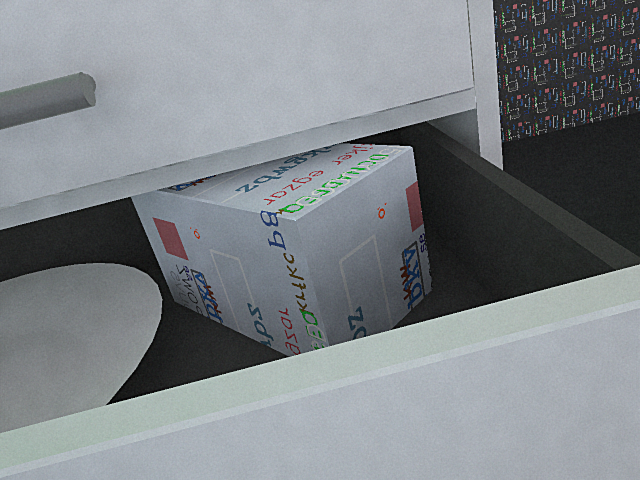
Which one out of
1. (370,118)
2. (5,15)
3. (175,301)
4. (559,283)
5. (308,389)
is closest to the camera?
(308,389)

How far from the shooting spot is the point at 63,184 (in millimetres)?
201

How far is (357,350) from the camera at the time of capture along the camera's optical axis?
0.10 metres

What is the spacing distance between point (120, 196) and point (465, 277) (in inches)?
6.43

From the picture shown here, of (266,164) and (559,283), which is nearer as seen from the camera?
(559,283)

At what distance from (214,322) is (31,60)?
13.9 centimetres

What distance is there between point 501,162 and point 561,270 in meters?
0.10

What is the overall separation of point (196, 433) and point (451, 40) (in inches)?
6.80

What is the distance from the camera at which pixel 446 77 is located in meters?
0.20

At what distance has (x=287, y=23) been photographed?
187 millimetres

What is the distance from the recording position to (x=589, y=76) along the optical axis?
10.098 ft

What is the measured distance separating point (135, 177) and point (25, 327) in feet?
0.44

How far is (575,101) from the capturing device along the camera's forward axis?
3141 millimetres

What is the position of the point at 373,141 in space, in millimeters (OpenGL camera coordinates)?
(33, 61, -309)

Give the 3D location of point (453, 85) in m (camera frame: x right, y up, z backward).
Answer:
(0.055, 0.063, -0.204)

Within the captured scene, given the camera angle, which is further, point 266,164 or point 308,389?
point 266,164

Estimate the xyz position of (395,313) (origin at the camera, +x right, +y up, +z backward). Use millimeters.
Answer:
(33, -32, -216)

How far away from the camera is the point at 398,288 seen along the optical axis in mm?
215

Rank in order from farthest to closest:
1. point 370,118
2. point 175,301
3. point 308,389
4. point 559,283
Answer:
point 175,301 → point 370,118 → point 559,283 → point 308,389

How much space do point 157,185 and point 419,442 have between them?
0.535 ft

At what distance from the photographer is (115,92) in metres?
0.19

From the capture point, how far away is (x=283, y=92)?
0.20m

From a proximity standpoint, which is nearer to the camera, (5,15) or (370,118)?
(5,15)
